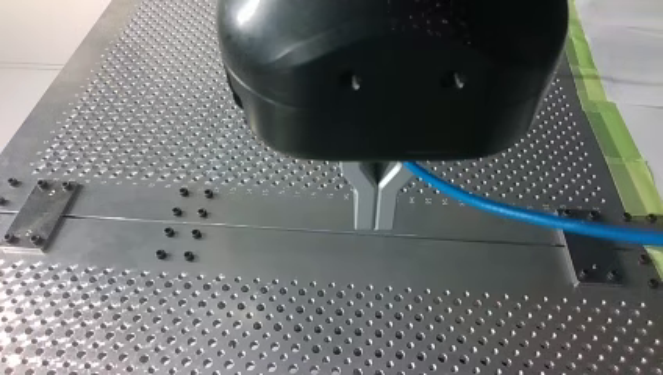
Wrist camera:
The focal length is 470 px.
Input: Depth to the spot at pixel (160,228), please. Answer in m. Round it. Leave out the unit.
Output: 0.54
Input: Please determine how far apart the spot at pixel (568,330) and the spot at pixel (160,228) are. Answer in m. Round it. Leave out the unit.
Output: 0.45
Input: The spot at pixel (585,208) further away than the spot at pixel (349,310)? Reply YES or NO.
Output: YES
